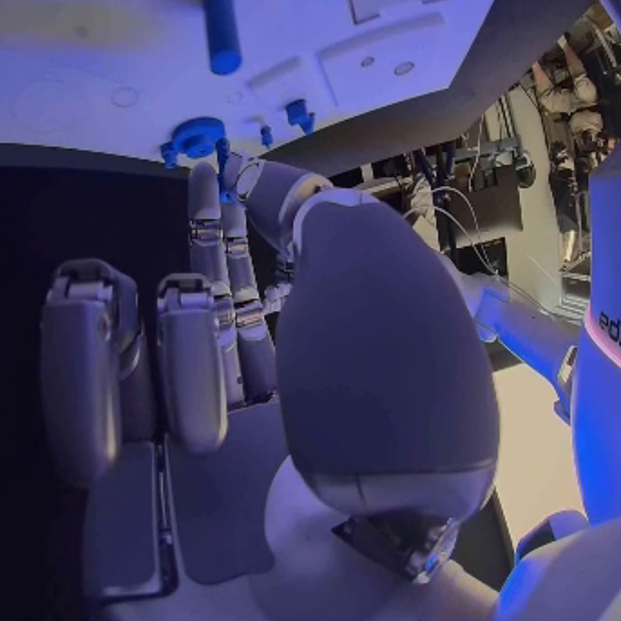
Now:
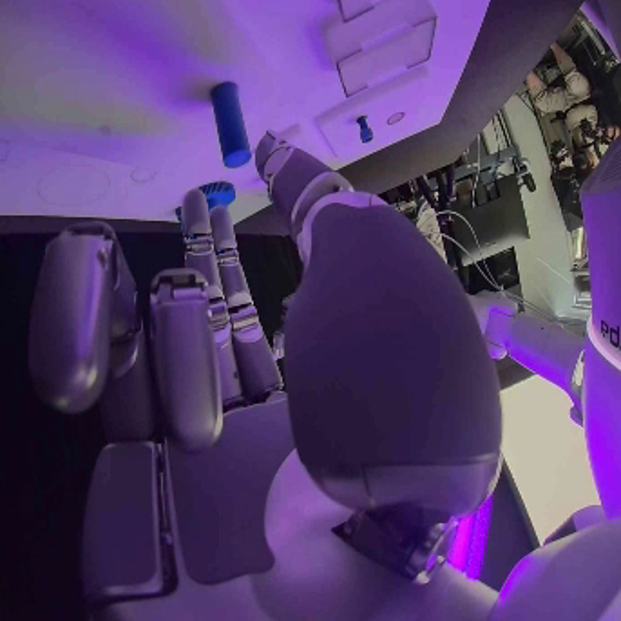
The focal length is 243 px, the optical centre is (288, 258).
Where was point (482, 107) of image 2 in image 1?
[492, 80]
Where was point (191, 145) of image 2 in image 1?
[179, 64]
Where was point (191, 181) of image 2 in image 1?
[177, 111]
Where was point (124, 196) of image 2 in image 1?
[104, 122]
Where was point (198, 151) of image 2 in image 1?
[186, 72]
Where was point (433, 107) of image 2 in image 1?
[443, 68]
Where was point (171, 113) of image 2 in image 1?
[158, 20]
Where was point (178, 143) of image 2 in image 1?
[165, 60]
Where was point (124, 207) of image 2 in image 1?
[104, 136]
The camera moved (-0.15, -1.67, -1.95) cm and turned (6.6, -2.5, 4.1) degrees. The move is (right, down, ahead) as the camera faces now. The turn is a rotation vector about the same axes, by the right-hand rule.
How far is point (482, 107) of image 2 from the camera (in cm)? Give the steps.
Match in image 1: (492, 80)
Lens distortion: too large to triangulate
Estimated depth ≈ 29.9 cm
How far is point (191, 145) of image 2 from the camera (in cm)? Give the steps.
Match in image 1: (179, 64)
Lens distortion: too large to triangulate
Estimated depth ≈ 18.1 cm
